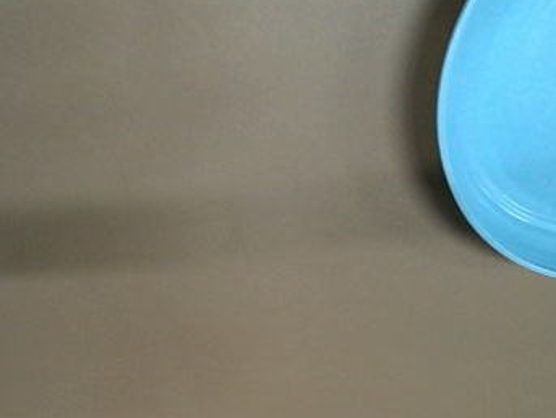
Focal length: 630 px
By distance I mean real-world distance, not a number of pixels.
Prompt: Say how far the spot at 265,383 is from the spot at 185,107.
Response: 16.4 cm

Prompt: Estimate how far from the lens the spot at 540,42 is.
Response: 29.6 cm

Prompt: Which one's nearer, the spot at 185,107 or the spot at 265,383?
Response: The spot at 185,107

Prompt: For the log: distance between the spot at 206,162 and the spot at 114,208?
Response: 5.0 cm

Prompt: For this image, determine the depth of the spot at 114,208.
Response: 29.6 cm

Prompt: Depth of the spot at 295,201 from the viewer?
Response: 31.1 cm

